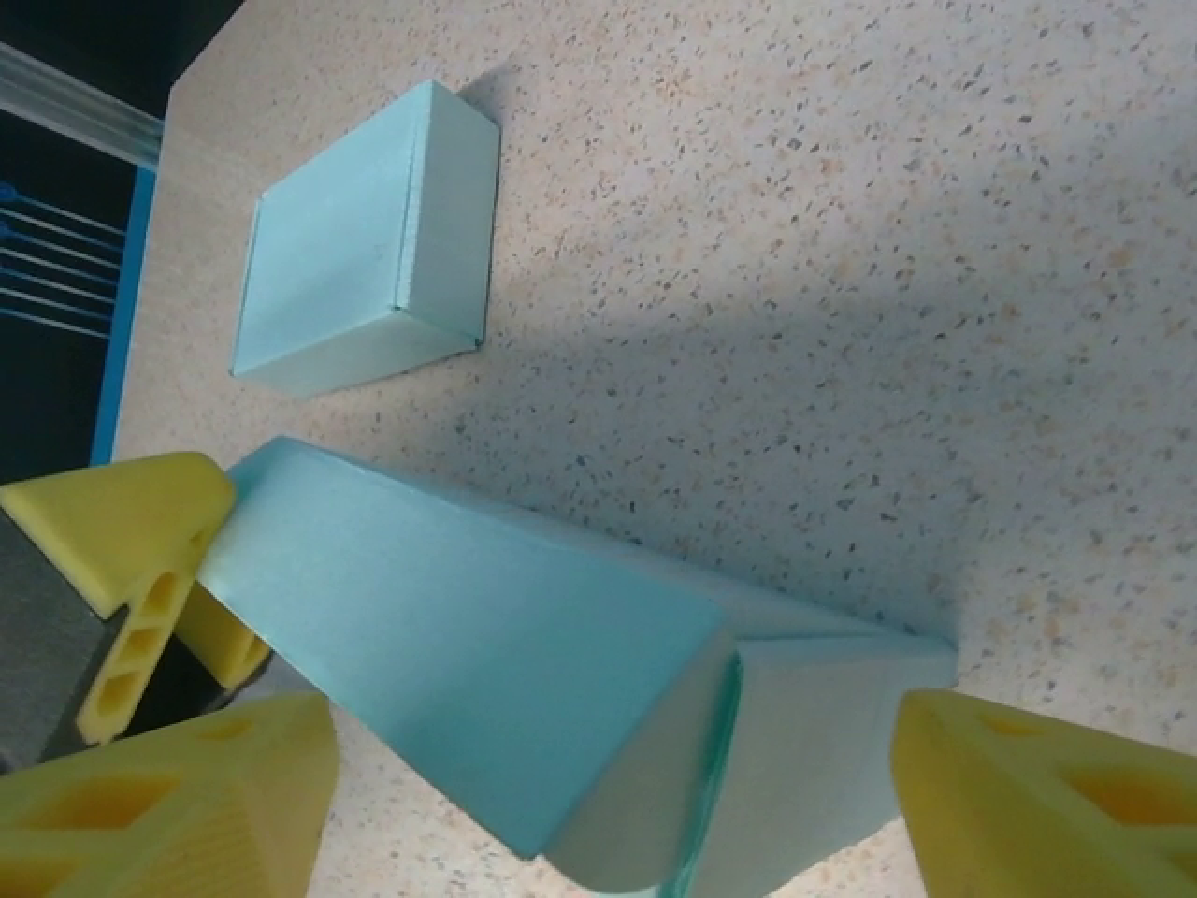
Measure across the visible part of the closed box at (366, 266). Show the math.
Actual span ≈ 12.5 cm
Opposite edges: (354, 384), (383, 109)
Apparent span = √((383 − 354)² + (384 − 109)²) = 277 px
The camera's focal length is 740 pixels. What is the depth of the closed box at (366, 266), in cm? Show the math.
Depth = focal length × actual span / apparent span = 740 × 12.5 / 277 = 33.4 cm
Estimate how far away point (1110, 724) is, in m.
0.150
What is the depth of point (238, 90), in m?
0.568
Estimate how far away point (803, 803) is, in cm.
12.9
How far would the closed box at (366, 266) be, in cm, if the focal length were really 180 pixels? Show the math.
Depth = focal length × actual span / apparent span = 180 × 12.5 / 277 = 8.1 cm
